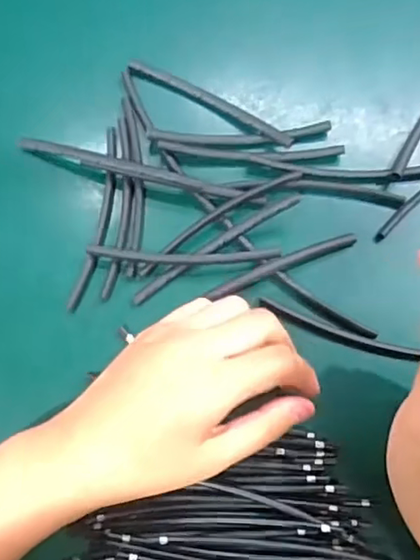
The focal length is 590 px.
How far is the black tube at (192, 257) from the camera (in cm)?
35.4
